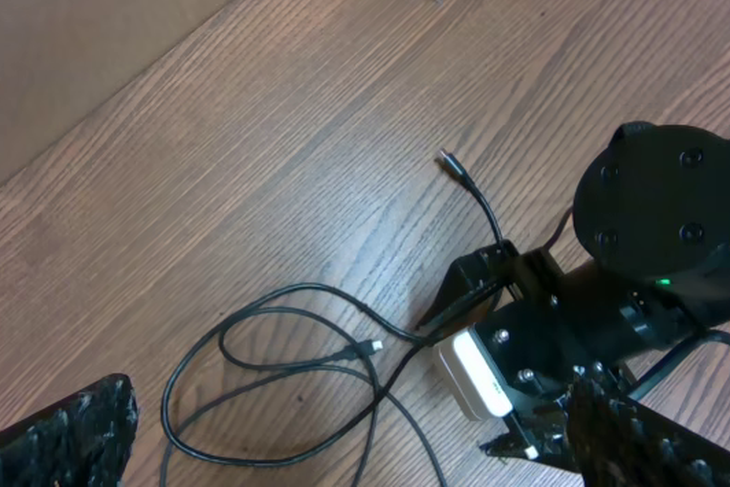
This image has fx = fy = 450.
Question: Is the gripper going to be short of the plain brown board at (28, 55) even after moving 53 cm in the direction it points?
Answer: nope

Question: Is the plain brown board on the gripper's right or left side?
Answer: left

